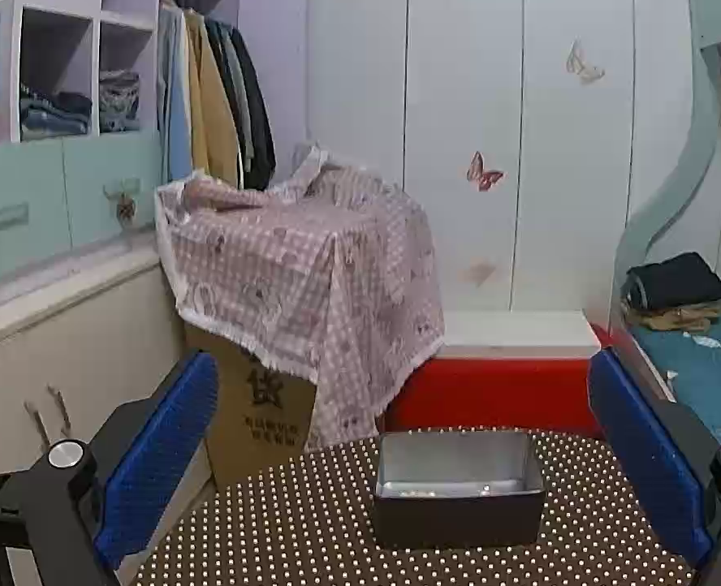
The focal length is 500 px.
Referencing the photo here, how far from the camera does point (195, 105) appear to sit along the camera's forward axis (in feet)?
4.149

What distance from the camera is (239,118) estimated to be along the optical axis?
150.1cm

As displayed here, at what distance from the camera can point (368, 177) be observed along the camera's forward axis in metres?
1.586

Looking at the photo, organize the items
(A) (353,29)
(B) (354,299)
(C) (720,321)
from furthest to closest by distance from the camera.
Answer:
(A) (353,29) > (C) (720,321) > (B) (354,299)

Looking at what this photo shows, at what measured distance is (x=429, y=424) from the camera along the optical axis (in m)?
1.610

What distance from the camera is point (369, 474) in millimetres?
526

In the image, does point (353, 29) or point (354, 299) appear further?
point (353, 29)

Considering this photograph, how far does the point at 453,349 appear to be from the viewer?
5.132ft

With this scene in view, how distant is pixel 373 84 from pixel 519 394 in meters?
1.157

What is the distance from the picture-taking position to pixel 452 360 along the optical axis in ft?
5.074

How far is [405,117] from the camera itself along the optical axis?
1.669 m

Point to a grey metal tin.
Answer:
(459,489)

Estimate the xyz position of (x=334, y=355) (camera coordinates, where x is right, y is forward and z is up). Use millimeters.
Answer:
(-56, 1050, -131)

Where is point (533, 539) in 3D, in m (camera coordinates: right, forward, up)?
(0.150, 0.401, -0.231)

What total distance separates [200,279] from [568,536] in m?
0.987

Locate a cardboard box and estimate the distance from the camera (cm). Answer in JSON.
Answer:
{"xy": [259, 402], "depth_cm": 126.7}

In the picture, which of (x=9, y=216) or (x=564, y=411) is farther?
(x=564, y=411)

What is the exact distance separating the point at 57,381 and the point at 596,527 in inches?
35.80

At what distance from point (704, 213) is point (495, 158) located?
823 millimetres
